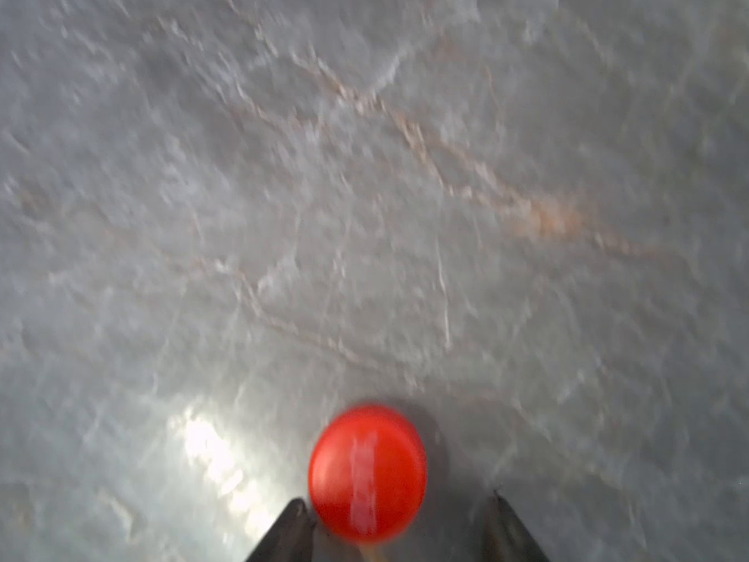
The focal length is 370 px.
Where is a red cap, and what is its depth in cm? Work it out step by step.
Position in the image: (370, 457)
Endpoints: (309, 474), (426, 474)
Apparent size = 426 − 309 = 117 px
Actual size ≈ 2.8 cm
Depth = focal length × actual size / apparent size = 370 × 2.8 / 117 = 8.9 cm
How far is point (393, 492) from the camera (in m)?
0.086
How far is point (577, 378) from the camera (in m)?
0.099
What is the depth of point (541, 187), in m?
0.105
